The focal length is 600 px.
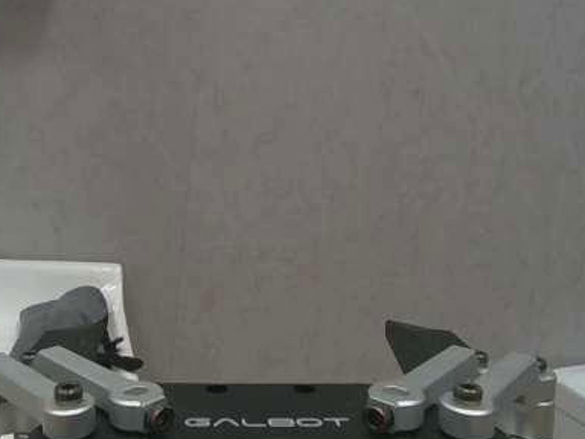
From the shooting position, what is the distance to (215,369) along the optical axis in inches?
32.82

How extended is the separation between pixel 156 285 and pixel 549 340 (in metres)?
0.642

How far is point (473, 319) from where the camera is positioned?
0.955 metres

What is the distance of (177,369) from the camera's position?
81.5 cm

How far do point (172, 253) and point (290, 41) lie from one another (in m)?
0.312

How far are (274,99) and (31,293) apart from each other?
0.386 meters

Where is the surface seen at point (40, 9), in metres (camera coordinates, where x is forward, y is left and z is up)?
(0.635, 0.286, 0.239)

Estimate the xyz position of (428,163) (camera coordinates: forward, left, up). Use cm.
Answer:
(86.3, -18.9, 7.9)

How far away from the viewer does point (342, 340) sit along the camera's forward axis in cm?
89.0

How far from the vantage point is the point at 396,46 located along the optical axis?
802mm

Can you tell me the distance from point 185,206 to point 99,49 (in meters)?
0.223

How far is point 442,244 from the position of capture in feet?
2.968

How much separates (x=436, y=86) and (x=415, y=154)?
97 mm

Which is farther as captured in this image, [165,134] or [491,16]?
[491,16]

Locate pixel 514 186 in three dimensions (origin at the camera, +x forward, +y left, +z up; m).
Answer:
(0.920, -0.323, 0.049)

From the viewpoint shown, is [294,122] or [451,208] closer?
[294,122]

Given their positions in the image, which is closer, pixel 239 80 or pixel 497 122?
pixel 239 80

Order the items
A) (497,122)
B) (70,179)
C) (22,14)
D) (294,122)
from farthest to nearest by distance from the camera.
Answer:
(497,122) > (294,122) > (70,179) > (22,14)

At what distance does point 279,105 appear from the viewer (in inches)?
30.32

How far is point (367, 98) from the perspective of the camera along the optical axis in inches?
31.77

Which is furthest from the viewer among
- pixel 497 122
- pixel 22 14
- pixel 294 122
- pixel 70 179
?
pixel 497 122

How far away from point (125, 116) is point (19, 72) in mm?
133

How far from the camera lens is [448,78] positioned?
0.839 m
